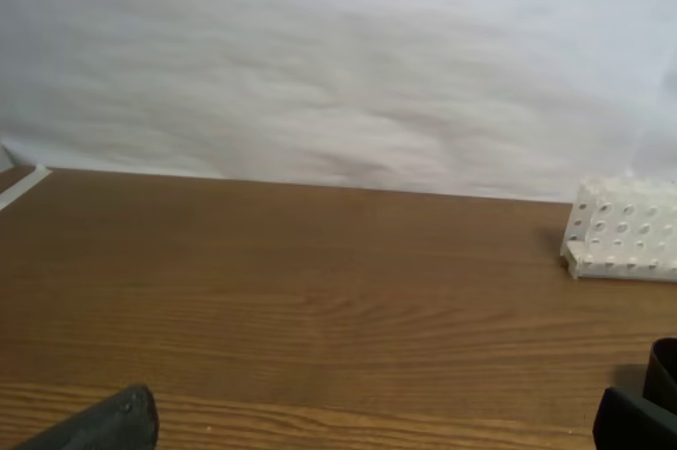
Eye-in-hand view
### Is the white perforated plastic rack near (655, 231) on the left or right of the gripper as seen in the photo?
Right

### Along the gripper's forward direction, how far do the fingertips have left to the white perforated plastic rack?
345 millimeters

